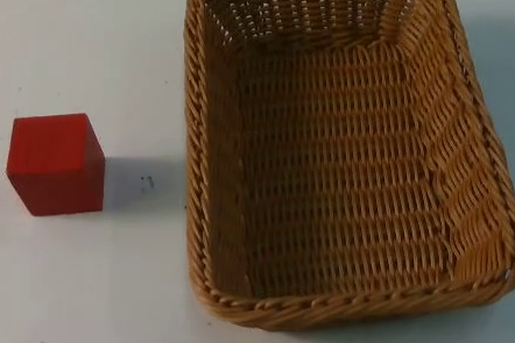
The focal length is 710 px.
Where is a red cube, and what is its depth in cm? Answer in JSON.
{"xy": [56, 156], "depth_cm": 47.4}
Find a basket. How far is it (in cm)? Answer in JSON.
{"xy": [351, 197], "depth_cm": 51.1}
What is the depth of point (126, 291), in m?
0.477
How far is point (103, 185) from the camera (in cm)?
51.9
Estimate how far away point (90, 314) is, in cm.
46.8
